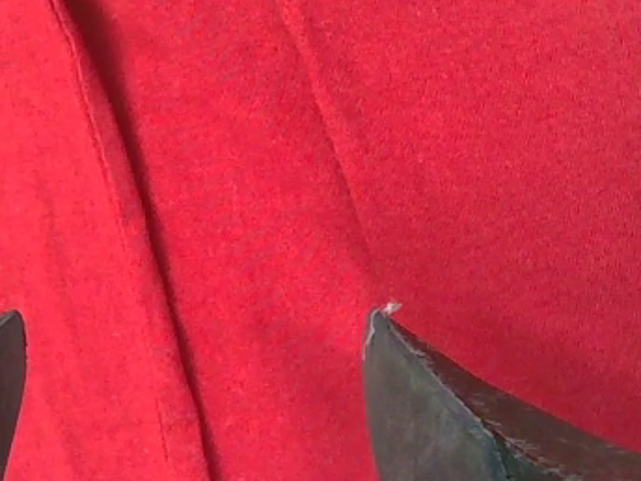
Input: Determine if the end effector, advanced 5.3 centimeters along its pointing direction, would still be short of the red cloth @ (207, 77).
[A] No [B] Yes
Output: B
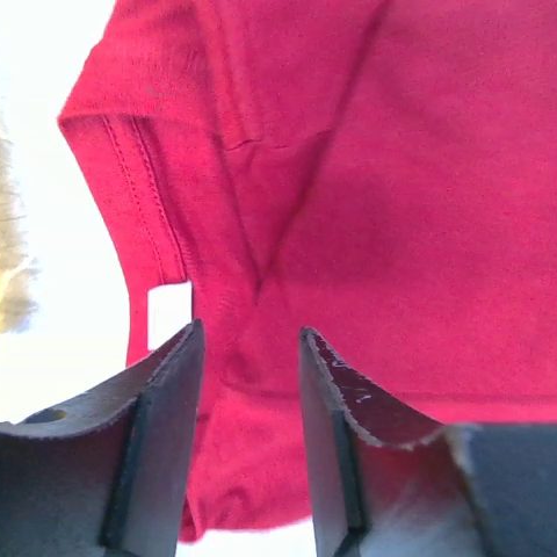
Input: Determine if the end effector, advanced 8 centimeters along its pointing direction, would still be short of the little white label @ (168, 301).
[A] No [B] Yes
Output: A
